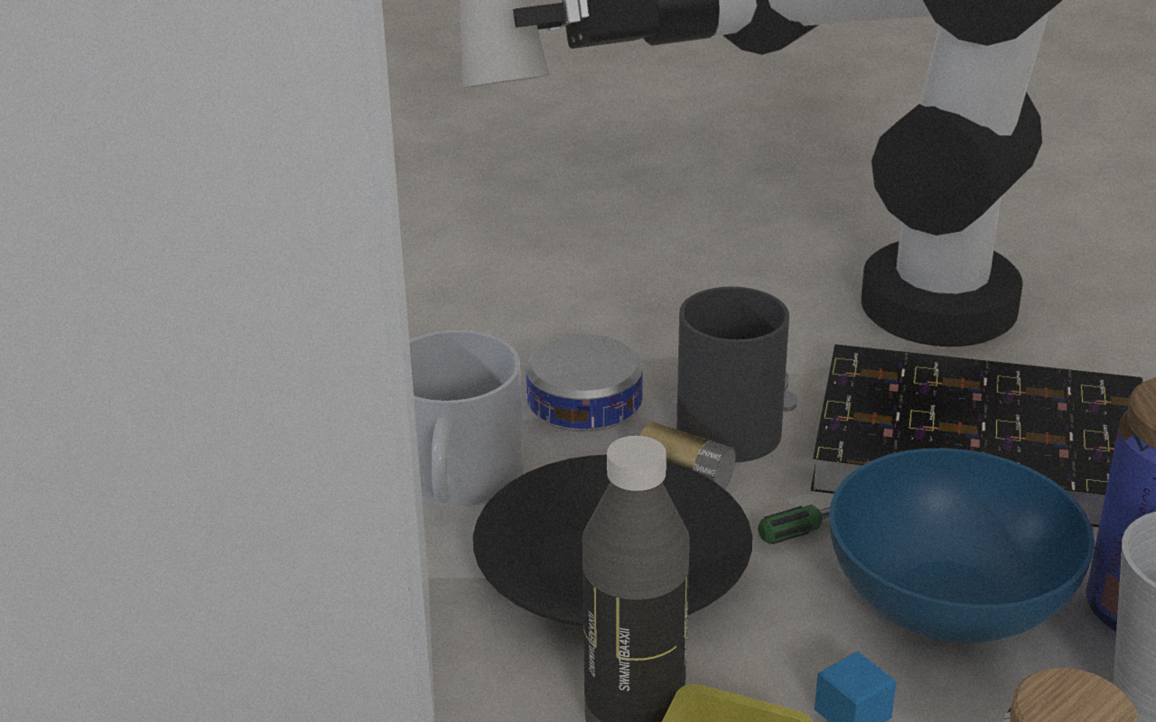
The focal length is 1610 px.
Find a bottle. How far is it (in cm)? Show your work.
Position in the image: (634, 590)
Endpoints: (582, 578), (688, 578)
Size in pixels = 688 - 582 = 106 px
Real size ≈ 5.5 cm
Depth = focal length × real size / size in pixels = 1610 × 5.5 / 106 = 83.5 cm
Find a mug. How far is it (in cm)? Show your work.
Position in the image: (732, 372)
Endpoints: (729, 446), (735, 287)
Size in pixels = √((735 - 729)² + (446 - 287)²) = 159 px
Real size ≈ 11.3 cm
Depth = focal length × real size / size in pixels = 1610 × 11.3 / 159 = 114.4 cm
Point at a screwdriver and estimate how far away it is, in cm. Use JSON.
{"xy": [791, 523], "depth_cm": 103.5}
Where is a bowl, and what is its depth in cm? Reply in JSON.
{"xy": [959, 542], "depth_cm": 102.6}
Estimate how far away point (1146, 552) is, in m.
0.89
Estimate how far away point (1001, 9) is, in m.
1.09
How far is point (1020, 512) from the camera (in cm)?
101.4
